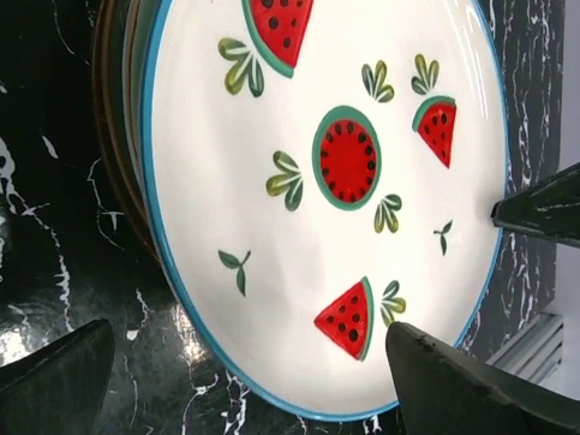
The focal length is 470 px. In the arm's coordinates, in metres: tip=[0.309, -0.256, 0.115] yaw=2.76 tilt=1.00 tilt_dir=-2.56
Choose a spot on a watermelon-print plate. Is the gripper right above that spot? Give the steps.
Watermelon-print plate: at (322, 129)
Going straight down, the gripper lands at: (243, 332)
Gap right in the image ≈ 0.050 m
Gap up in the image ≈ 0.073 m
Image right, in the arm's axes = (cos(yaw), sin(yaw)) = (cos(2.76), sin(2.76)) = (-0.928, 0.372)
Image up, in the arm's axes = (-sin(yaw), cos(yaw)) = (-0.372, -0.928)
Move = gap right × image right + gap up × image up = 0.050 × (-0.928, 0.372) + 0.073 × (-0.372, -0.928) = (-0.074, -0.049) m
New position = tip + move = (0.309, -0.256) + (-0.074, -0.049) = (0.235, -0.305) m
Length of the move = √((-0.074)² + (-0.049)²) = 0.089 m
Lined up (within 0.02 m)? 0.089 ≥ 0.02, so no
